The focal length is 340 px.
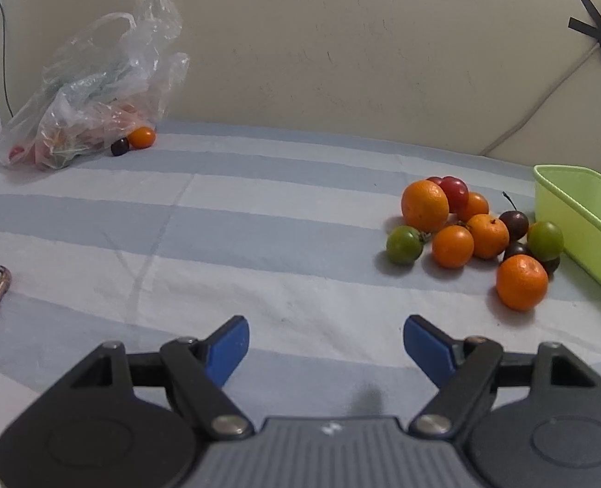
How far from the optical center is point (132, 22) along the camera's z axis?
29.9 centimetres

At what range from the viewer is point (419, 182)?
24.6 centimetres

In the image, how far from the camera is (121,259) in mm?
218

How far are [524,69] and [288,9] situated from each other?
0.335 metres

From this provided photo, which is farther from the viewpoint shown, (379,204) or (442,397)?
(379,204)

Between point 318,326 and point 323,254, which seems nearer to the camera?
point 318,326

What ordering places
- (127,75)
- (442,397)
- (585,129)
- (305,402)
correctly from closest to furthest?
(442,397)
(305,402)
(127,75)
(585,129)

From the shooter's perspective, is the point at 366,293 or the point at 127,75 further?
the point at 127,75

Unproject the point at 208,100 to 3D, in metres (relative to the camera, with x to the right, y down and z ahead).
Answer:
(-0.131, -0.198, 0.439)

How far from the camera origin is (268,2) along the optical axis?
13.94 inches

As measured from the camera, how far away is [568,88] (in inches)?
14.34

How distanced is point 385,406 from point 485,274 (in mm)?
132

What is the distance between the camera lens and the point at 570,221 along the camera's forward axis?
233 millimetres

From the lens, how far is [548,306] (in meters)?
0.198

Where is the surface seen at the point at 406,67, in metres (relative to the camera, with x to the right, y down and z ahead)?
(0.134, -0.231, 0.393)

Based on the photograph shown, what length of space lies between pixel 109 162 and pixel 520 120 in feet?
1.822

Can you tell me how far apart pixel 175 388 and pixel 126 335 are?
4.69 inches

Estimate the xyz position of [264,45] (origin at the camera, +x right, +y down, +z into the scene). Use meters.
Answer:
(-0.051, -0.255, 0.389)

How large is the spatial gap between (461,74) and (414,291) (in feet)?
1.133

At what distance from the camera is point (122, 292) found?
7.67 inches

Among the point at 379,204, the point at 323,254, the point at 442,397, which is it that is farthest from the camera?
the point at 379,204

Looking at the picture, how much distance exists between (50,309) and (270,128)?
355 millimetres

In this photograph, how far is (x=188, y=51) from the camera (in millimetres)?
396
